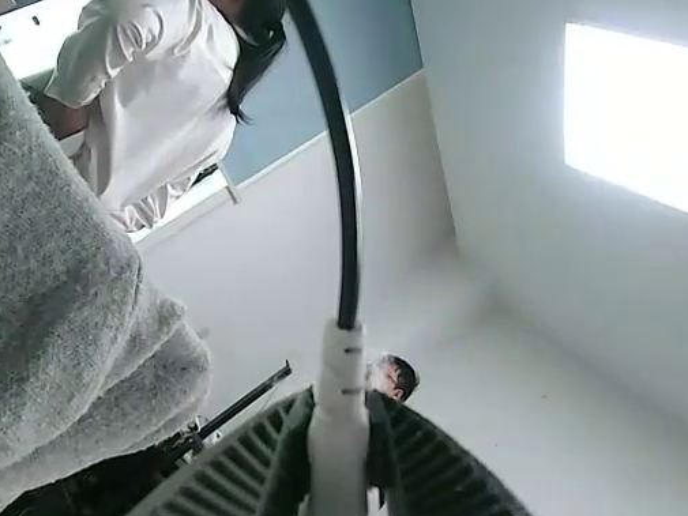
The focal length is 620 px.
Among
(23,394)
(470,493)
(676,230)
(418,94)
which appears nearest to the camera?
(470,493)

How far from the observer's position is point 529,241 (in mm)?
3321

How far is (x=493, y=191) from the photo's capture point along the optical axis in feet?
11.055

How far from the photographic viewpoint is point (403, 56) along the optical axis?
3264mm

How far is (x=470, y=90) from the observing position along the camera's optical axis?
10.195ft

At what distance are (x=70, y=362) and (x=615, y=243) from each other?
2.781 m

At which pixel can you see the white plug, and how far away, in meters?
[337,479], 0.113 meters

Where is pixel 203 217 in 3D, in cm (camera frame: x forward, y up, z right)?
(316.6, 20.7, -71.4)

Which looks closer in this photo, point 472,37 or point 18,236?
point 18,236

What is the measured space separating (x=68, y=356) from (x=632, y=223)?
2.660 meters

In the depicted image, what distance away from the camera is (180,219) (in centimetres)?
311.7

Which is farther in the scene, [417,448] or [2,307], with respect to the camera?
[2,307]

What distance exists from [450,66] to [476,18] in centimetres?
35.6

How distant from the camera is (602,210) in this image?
2.728m

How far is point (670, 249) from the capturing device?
2.513m

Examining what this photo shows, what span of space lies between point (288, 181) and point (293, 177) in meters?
0.037

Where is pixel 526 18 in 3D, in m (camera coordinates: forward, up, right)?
(2.558, 0.979, 0.747)

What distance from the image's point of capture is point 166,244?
123.07 inches
